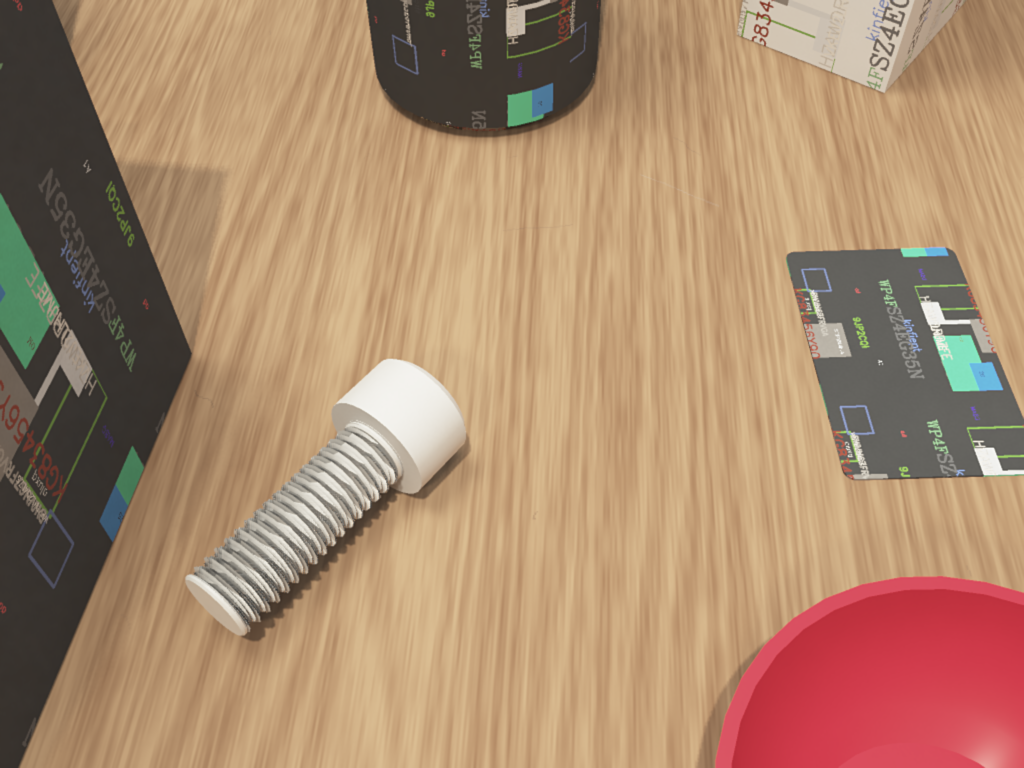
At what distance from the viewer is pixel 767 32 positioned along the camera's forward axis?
0.40m

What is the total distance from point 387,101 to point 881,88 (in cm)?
18.1

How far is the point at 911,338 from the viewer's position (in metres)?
0.31

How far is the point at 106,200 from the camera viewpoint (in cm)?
24.8

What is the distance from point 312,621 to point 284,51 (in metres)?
0.24

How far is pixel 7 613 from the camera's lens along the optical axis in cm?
22.3

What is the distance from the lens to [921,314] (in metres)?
0.31

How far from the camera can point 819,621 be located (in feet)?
0.70

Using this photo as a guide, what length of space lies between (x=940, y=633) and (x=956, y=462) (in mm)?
70

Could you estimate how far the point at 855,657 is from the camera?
0.23 metres

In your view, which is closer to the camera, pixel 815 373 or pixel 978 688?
pixel 978 688

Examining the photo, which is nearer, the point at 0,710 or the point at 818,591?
the point at 0,710

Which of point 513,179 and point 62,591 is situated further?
point 513,179

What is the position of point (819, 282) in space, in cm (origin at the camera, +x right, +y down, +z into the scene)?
(9.6, -3.2, 32.3)

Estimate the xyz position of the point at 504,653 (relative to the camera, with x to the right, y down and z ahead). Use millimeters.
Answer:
(-2, 65, 249)

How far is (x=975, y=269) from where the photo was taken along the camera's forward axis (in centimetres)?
32.6

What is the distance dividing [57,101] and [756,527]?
19.4cm
